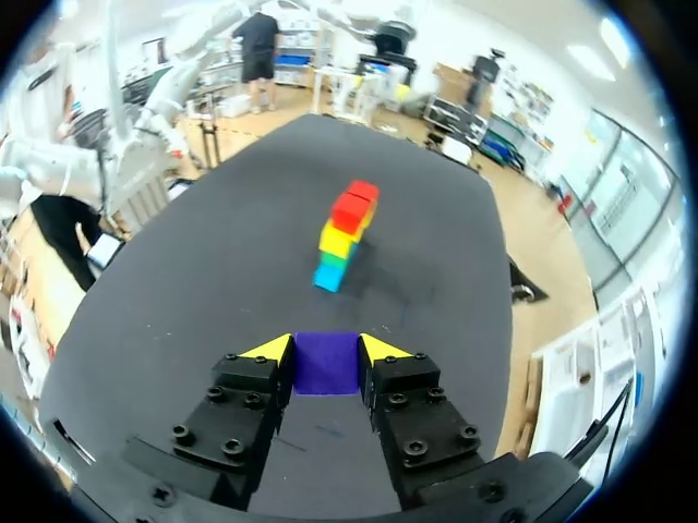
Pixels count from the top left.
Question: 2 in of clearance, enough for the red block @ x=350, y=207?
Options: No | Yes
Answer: Yes

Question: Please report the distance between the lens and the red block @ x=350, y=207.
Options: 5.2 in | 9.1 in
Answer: 9.1 in

